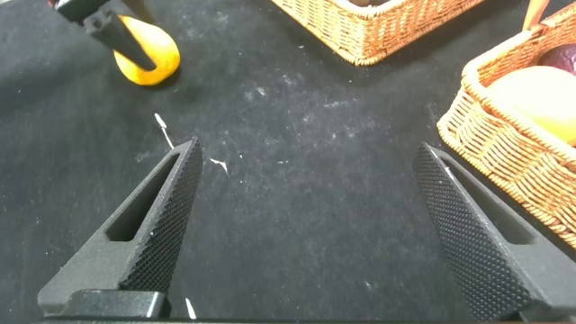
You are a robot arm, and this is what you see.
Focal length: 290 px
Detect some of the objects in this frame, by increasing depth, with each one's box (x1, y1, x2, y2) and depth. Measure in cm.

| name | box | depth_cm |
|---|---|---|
| yellow fruit | [489, 66, 576, 146] | 20.4 |
| wicker basket | [437, 3, 576, 248] | 21.3 |
| wicker basket | [272, 0, 483, 66] | 32.4 |
| yellow fruit | [114, 15, 180, 86] | 34.6 |

